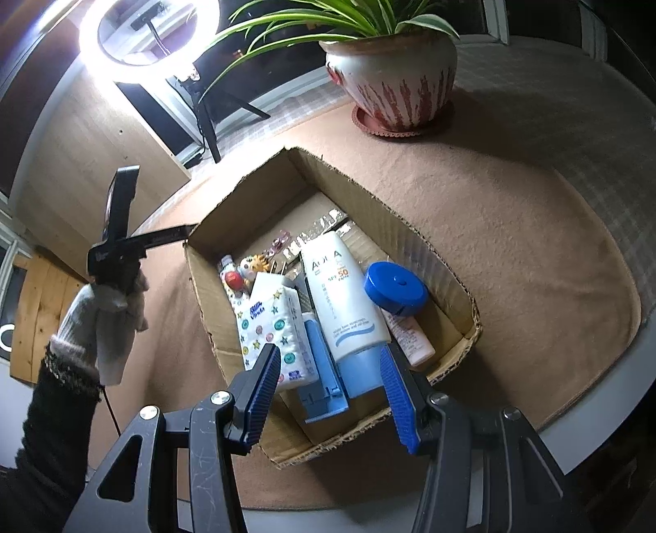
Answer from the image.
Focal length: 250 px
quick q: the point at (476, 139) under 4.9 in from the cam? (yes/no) no
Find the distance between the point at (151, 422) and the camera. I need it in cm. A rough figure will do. 6 cm
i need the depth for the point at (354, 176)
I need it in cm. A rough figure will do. 28 cm
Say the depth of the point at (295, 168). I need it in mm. 260 mm
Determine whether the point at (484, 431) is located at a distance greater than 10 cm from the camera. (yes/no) no
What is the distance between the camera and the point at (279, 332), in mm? 175 mm
